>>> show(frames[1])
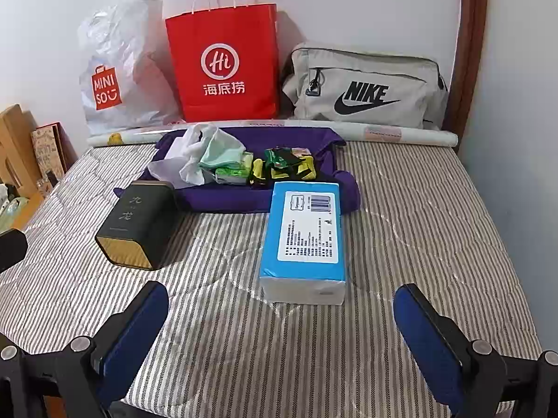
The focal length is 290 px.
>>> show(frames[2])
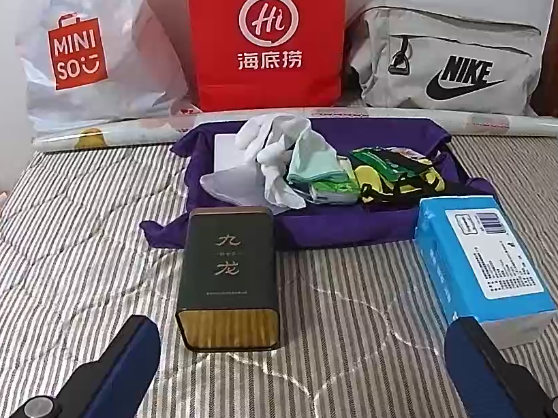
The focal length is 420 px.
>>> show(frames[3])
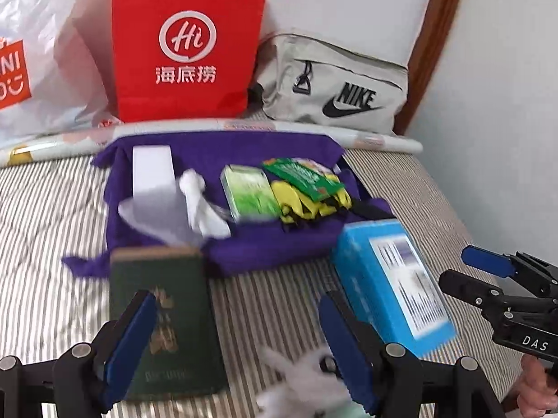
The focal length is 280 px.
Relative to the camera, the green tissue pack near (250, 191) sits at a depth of 31.9 centimeters.
